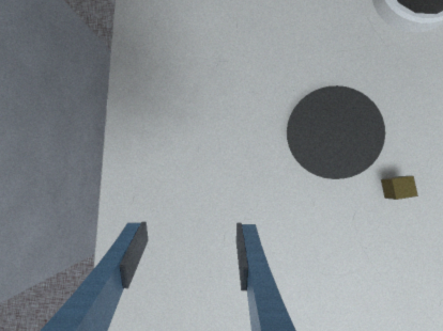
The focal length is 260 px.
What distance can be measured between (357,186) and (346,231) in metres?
0.049

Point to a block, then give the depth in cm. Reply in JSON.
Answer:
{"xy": [399, 187], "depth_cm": 26.6}

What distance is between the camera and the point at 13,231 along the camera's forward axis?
403 mm

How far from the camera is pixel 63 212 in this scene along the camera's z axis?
0.526m

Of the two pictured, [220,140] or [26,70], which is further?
[26,70]

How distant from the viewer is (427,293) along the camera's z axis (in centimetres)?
27.8

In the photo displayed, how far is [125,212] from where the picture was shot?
0.974 ft

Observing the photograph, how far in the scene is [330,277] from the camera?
283 millimetres

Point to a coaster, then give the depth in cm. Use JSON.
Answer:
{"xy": [336, 132], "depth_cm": 28.8}

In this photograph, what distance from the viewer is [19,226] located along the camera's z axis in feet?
1.362

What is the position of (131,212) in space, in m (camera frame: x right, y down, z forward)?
(-0.104, 0.055, 0.297)

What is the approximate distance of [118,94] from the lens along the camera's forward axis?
306 mm

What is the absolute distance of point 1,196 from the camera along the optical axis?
1.242ft

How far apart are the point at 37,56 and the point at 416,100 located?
0.551 metres

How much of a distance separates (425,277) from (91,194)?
634 mm

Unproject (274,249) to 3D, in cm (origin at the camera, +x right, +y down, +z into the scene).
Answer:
(5.7, 9.1, 28.7)

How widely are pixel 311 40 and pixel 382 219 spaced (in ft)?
0.681
